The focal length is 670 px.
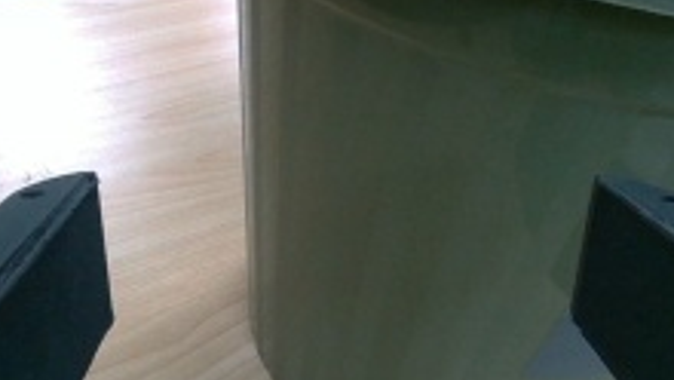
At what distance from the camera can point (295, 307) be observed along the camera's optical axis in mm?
224

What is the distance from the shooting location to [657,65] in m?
0.127

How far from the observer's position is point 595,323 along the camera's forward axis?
10.6cm

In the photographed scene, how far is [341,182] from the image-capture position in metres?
0.175

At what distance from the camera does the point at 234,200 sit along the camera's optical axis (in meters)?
0.357

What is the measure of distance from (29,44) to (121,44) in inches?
2.47

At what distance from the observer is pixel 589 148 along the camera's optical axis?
0.467 feet

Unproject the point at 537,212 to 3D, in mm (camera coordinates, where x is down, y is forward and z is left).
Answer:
(6, 155, -46)

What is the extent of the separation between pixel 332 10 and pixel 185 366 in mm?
173

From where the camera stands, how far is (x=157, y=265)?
12.18 inches

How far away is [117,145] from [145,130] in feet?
0.076

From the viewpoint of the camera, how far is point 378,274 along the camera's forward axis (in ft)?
0.610

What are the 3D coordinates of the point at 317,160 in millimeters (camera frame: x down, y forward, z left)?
(-7, 177, 5)

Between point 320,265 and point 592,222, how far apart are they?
0.346 feet

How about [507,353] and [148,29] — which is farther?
[148,29]

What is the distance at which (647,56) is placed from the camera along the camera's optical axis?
12.6cm

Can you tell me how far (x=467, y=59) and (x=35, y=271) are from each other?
0.093 meters

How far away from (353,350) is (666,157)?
0.111 metres

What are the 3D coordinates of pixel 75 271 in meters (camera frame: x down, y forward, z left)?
(0.012, 0.093, 0.038)

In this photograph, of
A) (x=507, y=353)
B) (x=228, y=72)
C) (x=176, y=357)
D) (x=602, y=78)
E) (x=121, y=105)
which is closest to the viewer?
(x=602, y=78)

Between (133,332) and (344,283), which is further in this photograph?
(133,332)

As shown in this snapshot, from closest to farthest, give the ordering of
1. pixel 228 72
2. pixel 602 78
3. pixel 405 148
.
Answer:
1. pixel 602 78
2. pixel 405 148
3. pixel 228 72

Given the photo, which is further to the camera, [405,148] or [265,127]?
[265,127]
